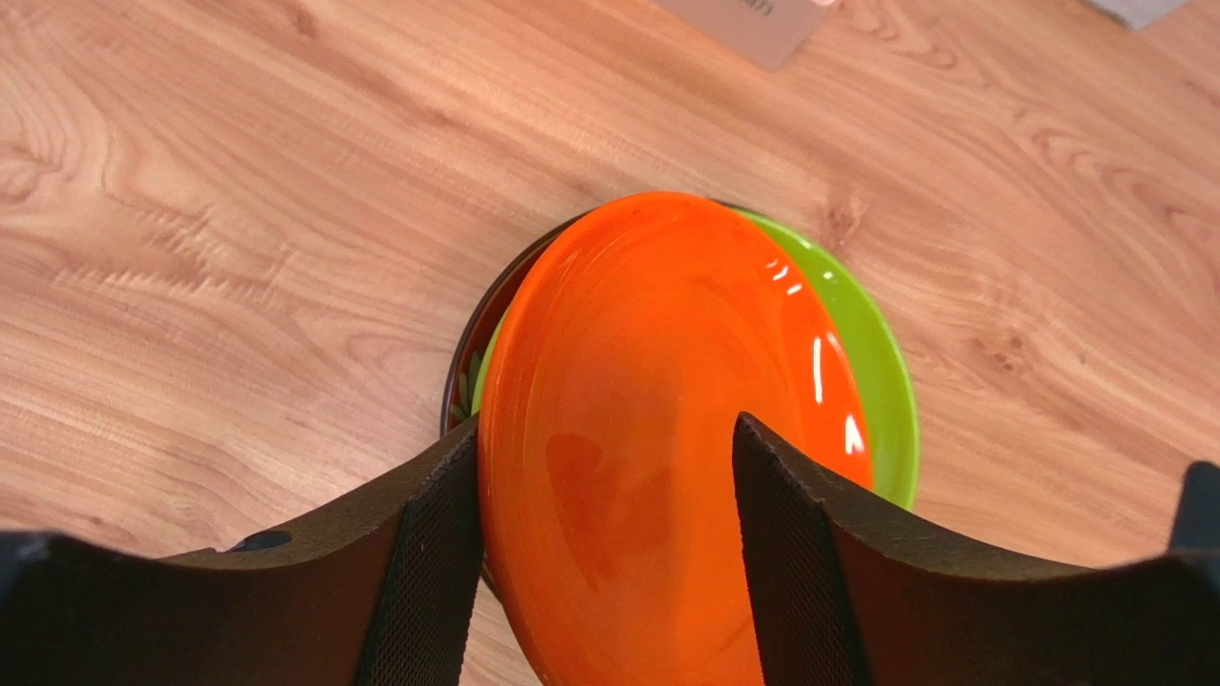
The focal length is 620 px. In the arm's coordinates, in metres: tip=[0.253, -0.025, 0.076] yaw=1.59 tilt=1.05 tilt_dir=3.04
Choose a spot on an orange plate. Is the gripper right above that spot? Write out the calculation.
Orange plate: pixel (667, 334)
Going straight down, the gripper lands at: (614, 427)
Error right in the image ≈ 0.015 m
Error up in the image ≈ 0.025 m
Image right, in the arm's axes = (cos(yaw), sin(yaw)) = (cos(1.59), sin(1.59)) = (-0.019, 1.000)
Image up, in the arm's axes = (-sin(yaw), cos(yaw)) = (-1.000, -0.019)
Move = error right · image right + error up · image up = 0.015 · (-0.019, 1.000) + 0.025 · (-1.000, -0.019) = (-0.025, 0.015) m
New position = tip + move = (0.253, -0.025) + (-0.025, 0.015) = (0.228, -0.010) m
Length of the move = √((-0.025)² + 0.015²) = 0.029 m
Lined up (within 0.02 m)? 0.029 ≥ 0.02, so no
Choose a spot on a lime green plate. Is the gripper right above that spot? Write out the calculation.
Lime green plate: pixel (874, 353)
Going straight down, the gripper lands at: (614, 427)
Error right in the image ≈ 0.103 m
Error up in the image ≈ 0.030 m
Image right, in the arm's axes = (cos(yaw), sin(yaw)) = (cos(1.59), sin(1.59)) = (-0.019, 1.000)
Image up, in the arm's axes = (-sin(yaw), cos(yaw)) = (-1.000, -0.019)
Move = error right · image right + error up · image up = 0.103 · (-0.019, 1.000) + 0.030 · (-1.000, -0.019) = (-0.032, 0.102) m
New position = tip + move = (0.253, -0.025) + (-0.032, 0.102) = (0.221, 0.077) m
Length of the move = √((-0.032)² + 0.102²) = 0.107 m
Lined up (within 0.02 m)? 0.107 ≥ 0.02, so no
